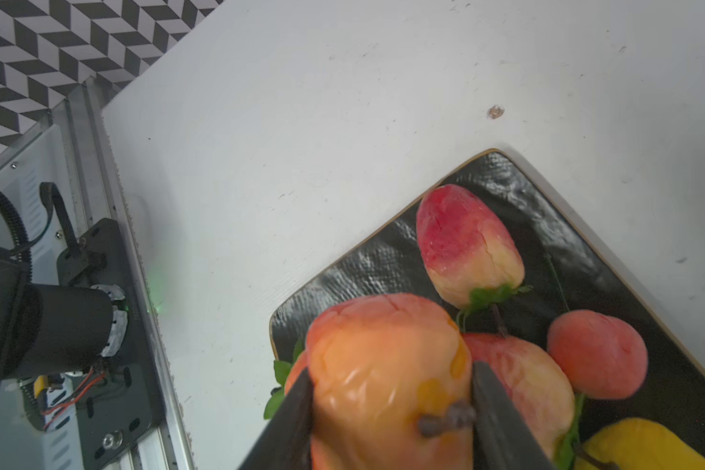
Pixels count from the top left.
If a text caption were centered exactly between the pink round fruit at <597, 353> and the orange-red fruit at <384, 351>, on which side of the caption would the pink round fruit at <597, 353> be: right or left?
Right.
Suppose the picture is mirrored left-to-right. Is the orange-red fruit at <384, 351> then to the left or right of the yellow lemon?
Right.
Which half of the frame is the worse place to drop a tool that must not touch the yellow lemon, left or right?
Right.
To turn away from the strawberry at <464, 242>, should the wrist camera pan left or right?
Left.
If you numbered the strawberry at <464, 242> and the pink round fruit at <597, 353> from right to left, which would get number 1: the strawberry at <464, 242> or the pink round fruit at <597, 353>?
The pink round fruit.
